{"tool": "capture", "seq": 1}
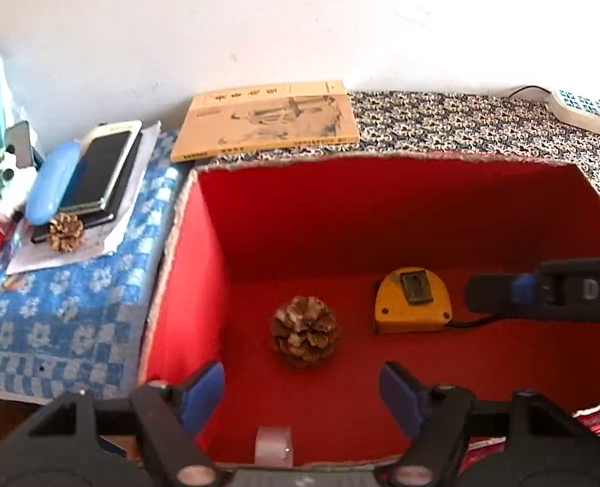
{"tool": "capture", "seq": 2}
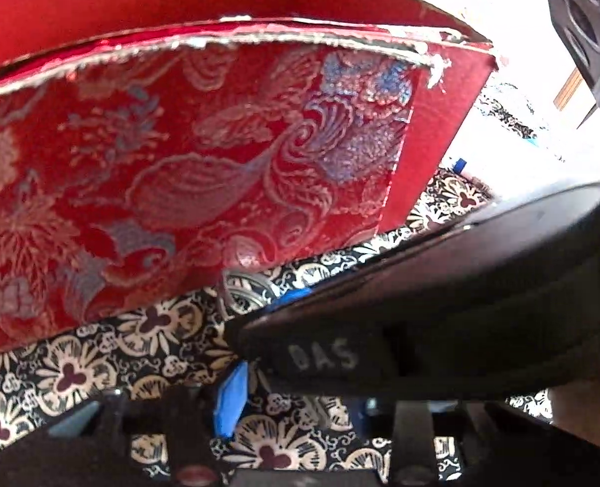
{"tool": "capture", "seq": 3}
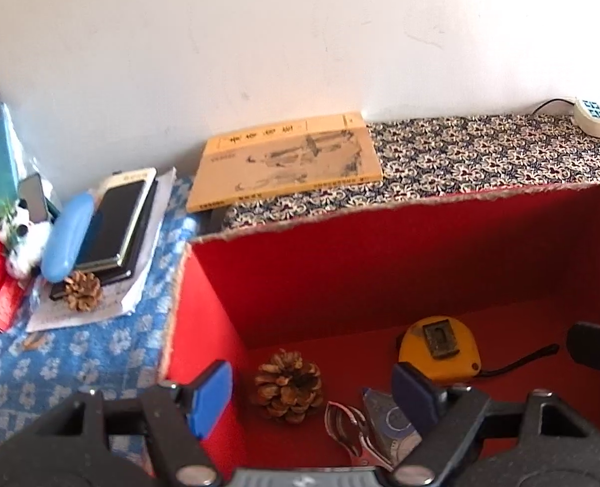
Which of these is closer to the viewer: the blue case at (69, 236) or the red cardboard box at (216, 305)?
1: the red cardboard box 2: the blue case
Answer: 1
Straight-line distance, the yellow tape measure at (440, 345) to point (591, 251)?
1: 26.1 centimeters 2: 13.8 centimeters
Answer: 2
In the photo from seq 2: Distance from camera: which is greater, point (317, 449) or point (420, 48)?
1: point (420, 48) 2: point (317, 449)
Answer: 2
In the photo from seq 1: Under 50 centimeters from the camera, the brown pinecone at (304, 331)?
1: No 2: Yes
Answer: 2
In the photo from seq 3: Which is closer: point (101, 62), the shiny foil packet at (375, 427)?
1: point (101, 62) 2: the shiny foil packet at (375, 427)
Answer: 2
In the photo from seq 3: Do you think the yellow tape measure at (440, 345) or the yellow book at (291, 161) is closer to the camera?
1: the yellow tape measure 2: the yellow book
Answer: 1
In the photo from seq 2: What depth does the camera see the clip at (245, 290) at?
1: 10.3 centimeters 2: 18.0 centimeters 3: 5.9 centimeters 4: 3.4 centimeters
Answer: 2
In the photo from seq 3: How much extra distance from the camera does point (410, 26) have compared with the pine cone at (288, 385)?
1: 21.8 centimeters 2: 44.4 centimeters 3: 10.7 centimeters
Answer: 1
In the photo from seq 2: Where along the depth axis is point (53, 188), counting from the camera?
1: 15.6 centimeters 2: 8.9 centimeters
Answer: 2
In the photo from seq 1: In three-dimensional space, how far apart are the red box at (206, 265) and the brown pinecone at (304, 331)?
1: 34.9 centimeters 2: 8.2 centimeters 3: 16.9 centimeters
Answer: 2
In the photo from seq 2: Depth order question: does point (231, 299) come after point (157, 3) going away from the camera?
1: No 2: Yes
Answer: 1
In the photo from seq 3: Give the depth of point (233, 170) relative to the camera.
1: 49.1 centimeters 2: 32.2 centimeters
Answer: 1
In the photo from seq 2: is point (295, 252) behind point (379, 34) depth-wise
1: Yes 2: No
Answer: 1
